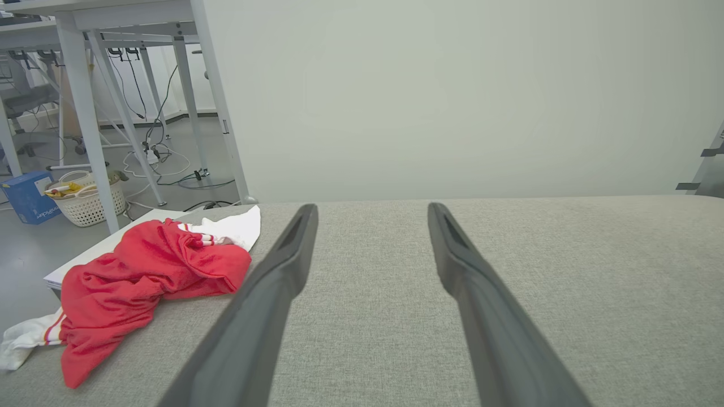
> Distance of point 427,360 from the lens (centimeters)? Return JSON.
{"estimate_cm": 22.3}
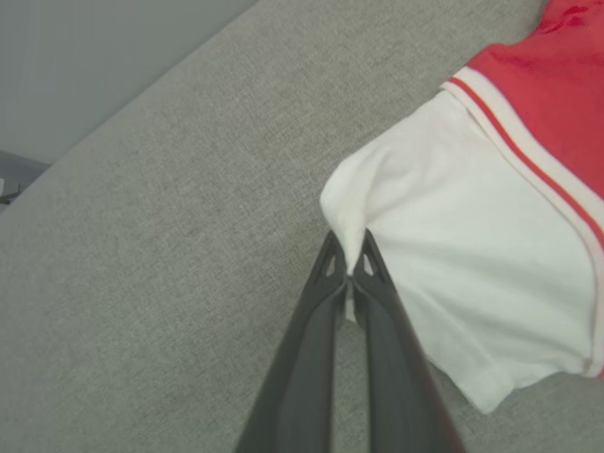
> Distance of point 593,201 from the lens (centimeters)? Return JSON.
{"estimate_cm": 11.0}
